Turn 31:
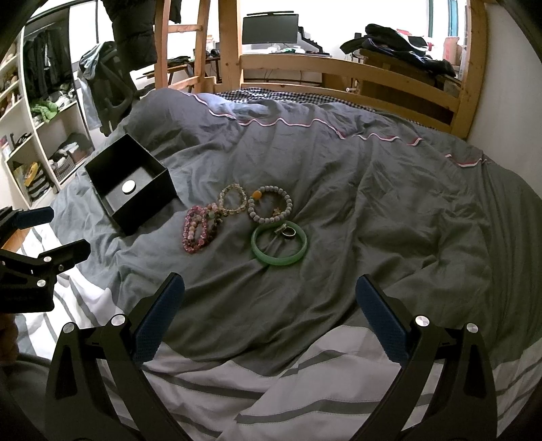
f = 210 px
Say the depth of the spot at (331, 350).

144 mm

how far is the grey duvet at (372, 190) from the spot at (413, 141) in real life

261 mm

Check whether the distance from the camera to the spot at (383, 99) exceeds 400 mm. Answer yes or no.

Yes

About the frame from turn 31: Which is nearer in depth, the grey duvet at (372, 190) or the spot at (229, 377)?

The spot at (229, 377)

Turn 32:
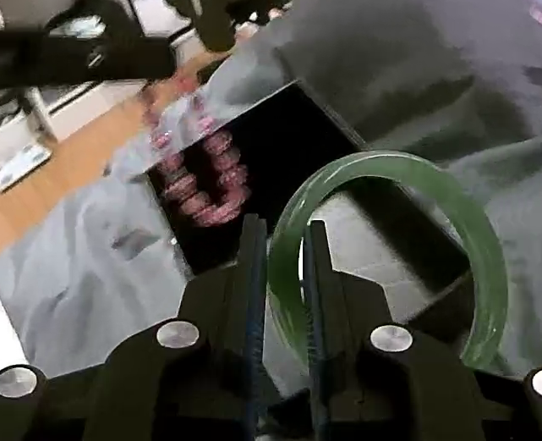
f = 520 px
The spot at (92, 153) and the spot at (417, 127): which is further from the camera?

The spot at (92, 153)

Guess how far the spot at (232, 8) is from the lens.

1436 mm

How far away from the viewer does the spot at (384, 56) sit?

337 mm

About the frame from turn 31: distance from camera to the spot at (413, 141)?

413 mm

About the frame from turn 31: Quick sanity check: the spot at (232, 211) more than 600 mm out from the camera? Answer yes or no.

No

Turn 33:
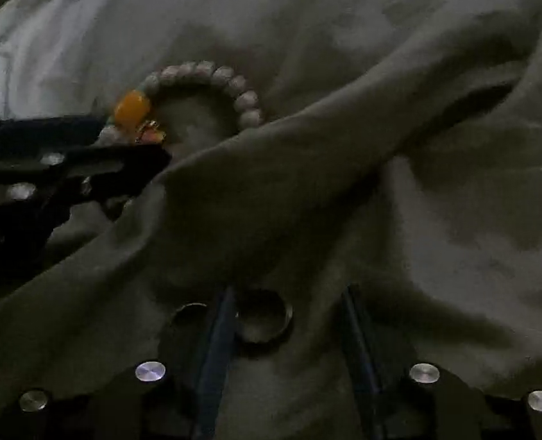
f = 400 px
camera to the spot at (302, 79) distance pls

147 mm

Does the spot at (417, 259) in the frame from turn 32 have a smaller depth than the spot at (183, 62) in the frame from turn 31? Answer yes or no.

Yes

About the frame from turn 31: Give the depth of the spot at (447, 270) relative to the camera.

179 mm

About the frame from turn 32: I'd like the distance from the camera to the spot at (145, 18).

2124 mm

